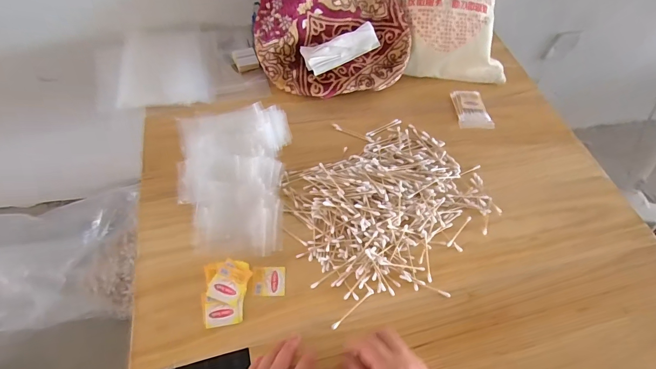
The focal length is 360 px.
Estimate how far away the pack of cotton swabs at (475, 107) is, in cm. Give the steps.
Endpoints: (450, 93), (494, 128)
True size ≈ 10.7 cm
Apparent size = √((494 − 450)² + (128 − 93)²) = 56 px
Distance from the camera = focal length × true size / apparent size = 360 × 10.7 / 56 = 68.8 cm
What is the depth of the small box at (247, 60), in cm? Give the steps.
Endpoints: (233, 63), (256, 57)
True size ≈ 4.7 cm
Apparent size = √((256 − 233)² + (63 − 57)²) = 24 px
Distance from the camera = focal length × true size / apparent size = 360 × 4.7 / 24 = 70.5 cm
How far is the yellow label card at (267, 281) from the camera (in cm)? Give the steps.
Endpoints: (253, 281), (285, 281)
True size ≈ 4.3 cm
Apparent size = 285 − 253 = 32 px
Distance from the camera = focal length × true size / apparent size = 360 × 4.3 / 32 = 48.4 cm
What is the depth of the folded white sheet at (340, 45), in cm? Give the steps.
Endpoints: (305, 63), (376, 34)
True size ≈ 14.3 cm
Apparent size = √((376 − 305)² + (63 − 34)²) = 77 px
Distance from the camera = focal length × true size / apparent size = 360 × 14.3 / 77 = 66.9 cm
